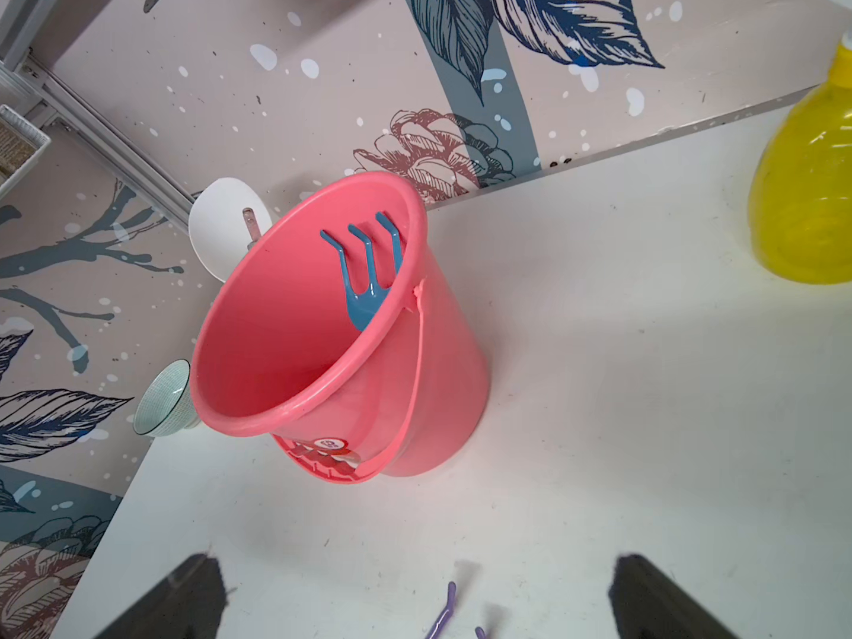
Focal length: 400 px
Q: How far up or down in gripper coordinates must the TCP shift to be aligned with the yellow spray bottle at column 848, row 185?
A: 63 millimeters up
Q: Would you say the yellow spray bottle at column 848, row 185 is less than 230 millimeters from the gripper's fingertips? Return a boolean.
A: False
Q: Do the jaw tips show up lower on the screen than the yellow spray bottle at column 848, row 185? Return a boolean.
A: True
